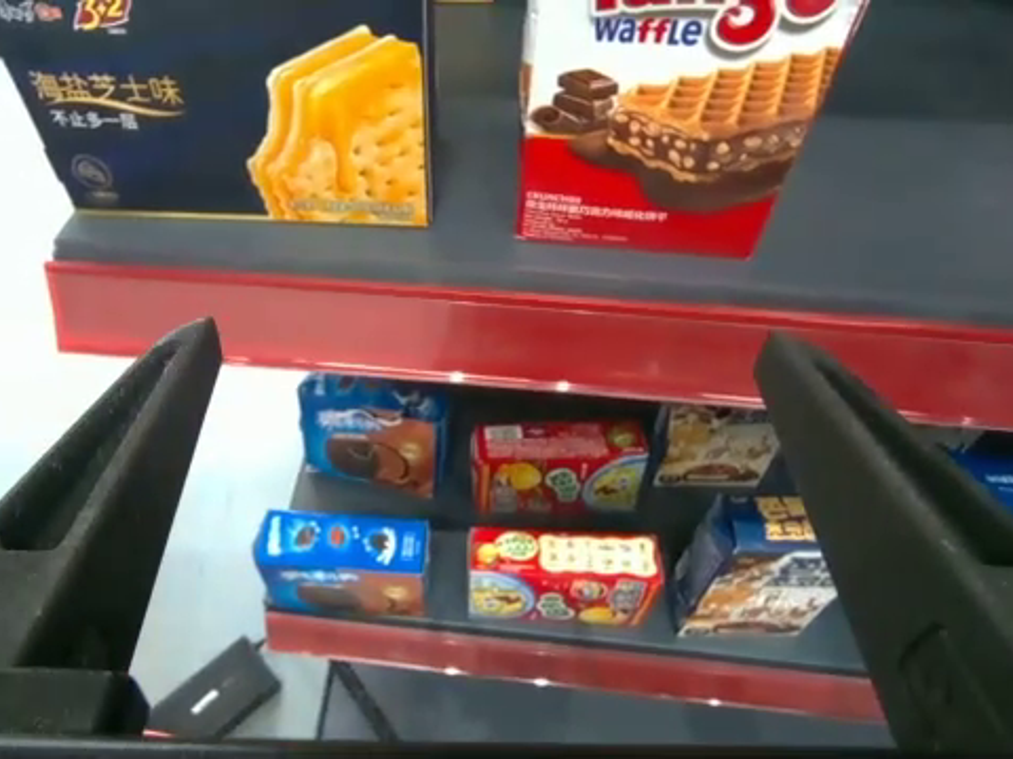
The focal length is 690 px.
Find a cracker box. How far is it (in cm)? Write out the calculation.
Pixel: (243, 106)
Edges: (30, 112), (429, 112)
Span in pixels = 429 - 30 = 399 px
Physical span ~ 16.0 cm
Distance from the camera = focal length * physical span / span in pixels = 690 * 16.0 / 399 = 27.7 cm
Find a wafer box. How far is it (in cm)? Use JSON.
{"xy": [686, 106], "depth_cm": 23.4}
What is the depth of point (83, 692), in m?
0.064
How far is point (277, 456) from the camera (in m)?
1.289
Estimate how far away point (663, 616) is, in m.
0.582
